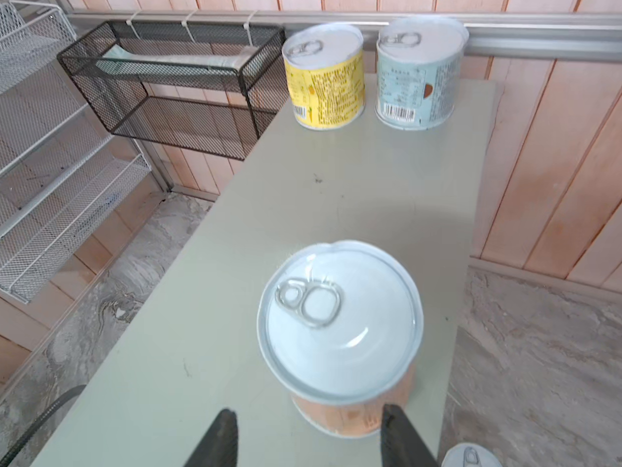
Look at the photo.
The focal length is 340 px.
Q: Which way must you shift to be aligned with the pink-labelled can: left or right?
A: Right.
Q: Project the fingertip-to-pink-labelled can vector onto the approach axis: how long is it?
A: About 5.0cm.
